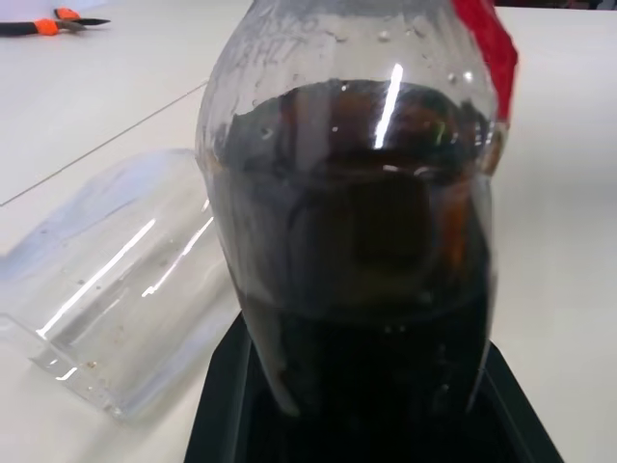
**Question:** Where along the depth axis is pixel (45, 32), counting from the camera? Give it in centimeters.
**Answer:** It's about 48.1 centimeters away.

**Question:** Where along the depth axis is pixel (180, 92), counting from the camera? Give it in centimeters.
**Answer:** It's about 33.0 centimeters away.

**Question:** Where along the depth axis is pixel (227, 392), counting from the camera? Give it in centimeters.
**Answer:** It's about 6.3 centimeters away.

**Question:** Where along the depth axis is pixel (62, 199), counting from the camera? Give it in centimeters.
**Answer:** It's about 21.8 centimeters away.

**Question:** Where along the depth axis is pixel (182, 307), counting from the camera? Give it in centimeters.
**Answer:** It's about 16.1 centimeters away.

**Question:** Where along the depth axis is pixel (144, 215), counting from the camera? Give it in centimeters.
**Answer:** It's about 20.3 centimeters away.

